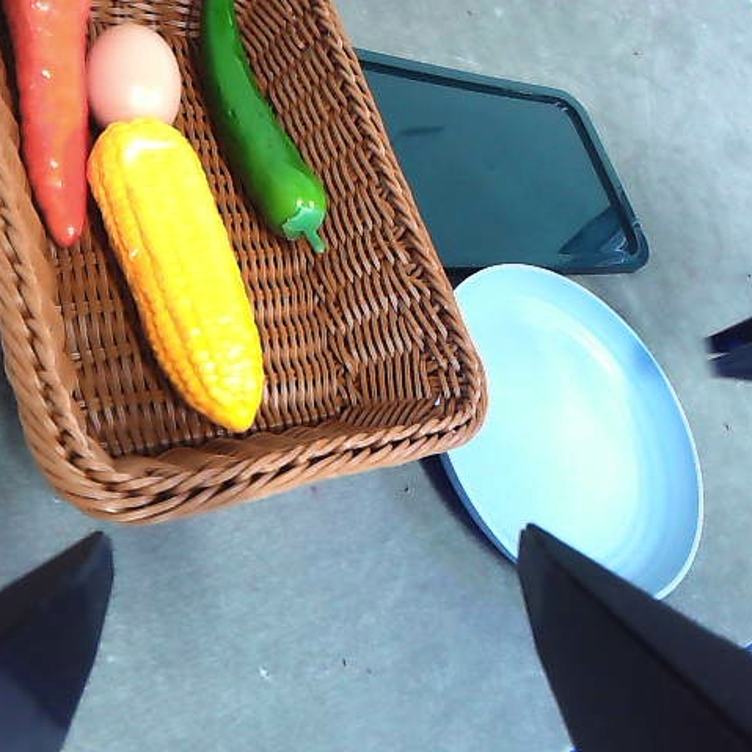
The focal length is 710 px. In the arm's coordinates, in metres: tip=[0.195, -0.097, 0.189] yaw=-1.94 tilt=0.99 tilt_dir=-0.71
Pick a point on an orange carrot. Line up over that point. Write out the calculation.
Orange carrot: at (52, 93)
Spot straight below the gripper: (105, 690)
Offset right in the image ≈ -0.067 m
Offset up in the image ≈ 0.217 m
Image right, in the arm's axes = (cos(yaw), sin(yaw)) = (cos(-1.94), sin(-1.94)) = (-0.361, -0.933)
Image up, in the arm's axes = (-sin(yaw), cos(yaw)) = (0.933, -0.361)
Move = offset right × image right + offset up × image up = -0.067 × (-0.361, -0.933) + 0.217 × (0.933, -0.361) = (0.227, -0.016) m
Goal = tip + move = (0.195, -0.097) + (0.227, -0.016) = (0.422, -0.113) m
Length of the move = √(0.227² + (-0.016)²) = 0.228 m
Lined up before moving (within 0.02 m)? 0.228 ≥ 0.02, so no
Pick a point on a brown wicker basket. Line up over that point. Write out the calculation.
Brown wicker basket: at (273, 468)
Spot straight below the gripper: (105, 690)
Offset right in the image ≈ 0.033 m
Offset up in the image ≈ 0.063 m
Image right, in the arm's axes = (cos(yaw), sin(yaw)) = (cos(-1.94), sin(-1.94)) = (-0.361, -0.933)
Image up, in the arm's axes = (-sin(yaw), cos(yaw)) = (0.933, -0.361)
Move = offset right × image right + offset up × image up = 0.033 × (-0.361, -0.933) + 0.063 × (0.933, -0.361) = (0.047, -0.054) m
Goal = tip + move = (0.195, -0.097) + (0.047, -0.054) = (0.242, -0.151) m
Length of the move = √(0.047² + (-0.054)²) = 0.072 m
Lined up before moving (within 0.02 m)? 0.072 ≥ 0.02, so no
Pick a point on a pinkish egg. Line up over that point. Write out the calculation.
Pinkish egg: at (132, 74)
Spot straight below the gripper: (105, 690)
Offset right in the image ≈ -0.037 m (measured in the arm's xy plane; from this camera angle, the point appears right of the landing spot)
Offset up in the image ≈ 0.243 m
Image right, in the arm's axes = (cos(yaw), sin(yaw)) = (cos(-1.94), sin(-1.94)) = (-0.361, -0.933)
Image up, in the arm's axes = (-sin(yaw), cos(yaw)) = (0.933, -0.361)
Move = offset right × image right + offset up × image up = -0.037 × (-0.361, -0.933) + 0.243 × (0.933, -0.361) = (0.240, -0.053) m
Goal = tip + move = (0.195, -0.097) + (0.240, -0.053) = (0.435, -0.150) m
Length of the move = √(0.240² + (-0.053)²) = 0.246 m
Lined up before moving (within 0.02 m)? 0.246 ≥ 0.02, so no
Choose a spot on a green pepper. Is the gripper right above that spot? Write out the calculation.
Green pepper: at (250, 134)
Spot straight below the gripper: (105, 690)
Offset right in the image ≈ 0.023 m
Offset up in the image ≈ 0.250 m
Image right, in the arm's axes = (cos(yaw), sin(yaw)) = (cos(-1.94), sin(-1.94)) = (-0.361, -0.933)
Image up, in the arm's axes = (-sin(yaw), cos(yaw)) = (0.933, -0.361)
Move = offset right × image right + offset up × image up = 0.023 × (-0.361, -0.933) + 0.250 × (0.933, -0.361) = (0.225, -0.112) m
Goal = tip + move = (0.195, -0.097) + (0.225, -0.112) = (0.420, -0.209) m
Length of the move = √(0.225² + (-0.112)²) = 0.251 m
Lined up (within 0.02 m)? 0.251 ≥ 0.02, so no
